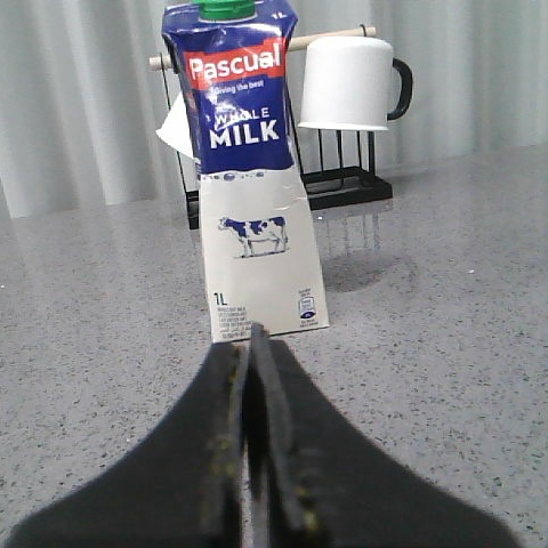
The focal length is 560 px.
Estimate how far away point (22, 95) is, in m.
0.715
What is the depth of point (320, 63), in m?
0.551
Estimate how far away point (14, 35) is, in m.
0.691
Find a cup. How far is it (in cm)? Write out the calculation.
Location: (348, 67)
Endpoints: (354, 129), (361, 37)
Apparent span = √((361 − 354)² + (129 − 37)²) = 92 px
Real span ≈ 8.5 cm
Distance = focal length × real span / apparent span = 560 × 8.5 / 92 = 51.7 cm
